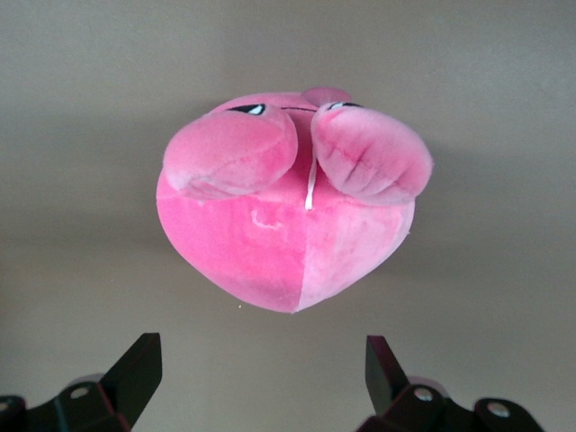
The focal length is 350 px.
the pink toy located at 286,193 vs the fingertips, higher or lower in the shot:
higher
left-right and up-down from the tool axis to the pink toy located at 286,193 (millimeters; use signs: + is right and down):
9, -70
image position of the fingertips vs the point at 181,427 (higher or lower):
higher
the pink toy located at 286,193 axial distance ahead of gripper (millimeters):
17
